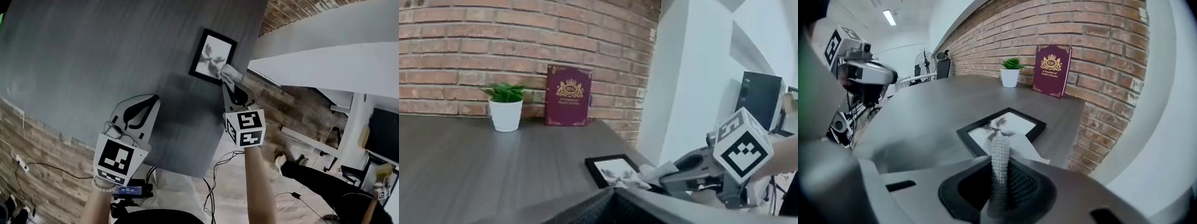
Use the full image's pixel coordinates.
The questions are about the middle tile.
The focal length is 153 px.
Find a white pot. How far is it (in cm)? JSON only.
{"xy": [504, 109], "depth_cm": 40.9}
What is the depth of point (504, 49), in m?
0.491
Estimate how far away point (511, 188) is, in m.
0.229
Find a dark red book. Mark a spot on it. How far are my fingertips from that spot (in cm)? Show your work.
Where the fingertips would meet: at (619, 181), depth ≈ 11.0 cm
Dark red book: at (570, 96), depth ≈ 55.6 cm
Forward = object depth - fingertip depth = 55.6 - 11.0 = 44.6 cm
Right of the fingertips ≈ -15.1 cm
Down from the fingertips ≈ -10.5 cm
Straight-line distance = sqrt(forward^2 + right^2 + down^2) = sqrt(44.6^2 + (-15.1)^2 + (-10.5)^2) = 48.2 cm
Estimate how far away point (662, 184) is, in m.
0.272
